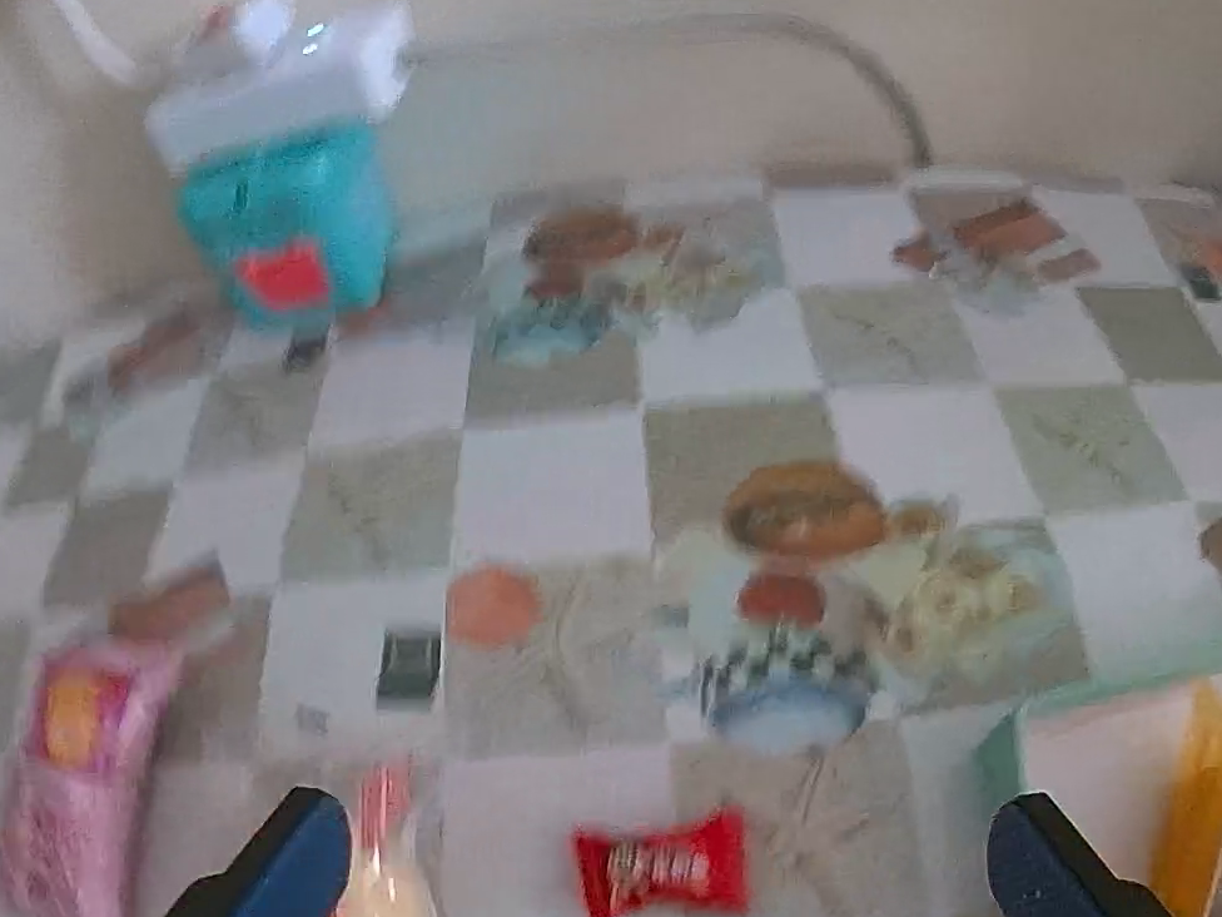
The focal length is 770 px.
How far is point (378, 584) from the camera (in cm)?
24.5
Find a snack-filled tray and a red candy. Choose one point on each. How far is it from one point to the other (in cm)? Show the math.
Snack-filled tray: pixel (1013, 752), depth ≈ 17.4 cm
Red candy: pixel (662, 867), depth ≈ 18.3 cm
Difference across the image ≈ 9.2 cm
Depth difference = 18.3 − 17.4 = 0.9 cm
Total distance = √(difference across the image² + depth difference²) = √(9.2² + 0.9²) = 9.2 cm
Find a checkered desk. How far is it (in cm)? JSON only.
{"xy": [900, 388], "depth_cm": 27.1}
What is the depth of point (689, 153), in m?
0.34
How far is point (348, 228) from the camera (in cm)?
28.4
